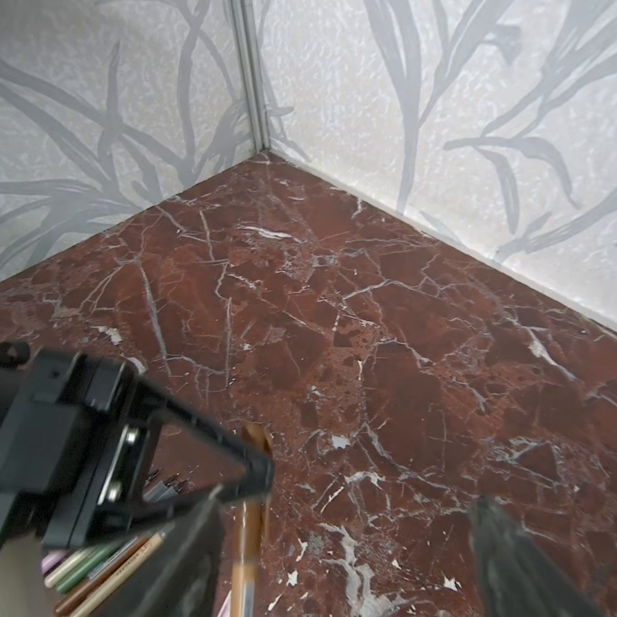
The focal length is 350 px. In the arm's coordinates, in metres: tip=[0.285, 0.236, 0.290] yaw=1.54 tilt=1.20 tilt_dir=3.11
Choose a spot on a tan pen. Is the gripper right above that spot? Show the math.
Tan pen: pixel (254, 510)
Spot straight below the gripper: (339, 602)
Gap right in the image ≈ -0.042 m
Gap up in the image ≈ 0.022 m
Image right, in the arm's axes = (cos(yaw), sin(yaw)) = (cos(1.54), sin(1.54)) = (0.031, 1.000)
Image up, in the arm's axes = (-sin(yaw), cos(yaw)) = (-1.000, 0.031)
Move = gap right * image right + gap up * image up = -0.042 * (0.031, 1.000) + 0.022 * (-1.000, 0.031) = (-0.023, -0.041) m
New position = tip + move = (0.285, 0.236) + (-0.023, -0.041) = (0.262, 0.195) m
Length of the move = sqrt((-0.023)^2 + (-0.041)^2) = 0.047 m
Lined up (within 0.02 m)? 0.047 >= 0.02, so no
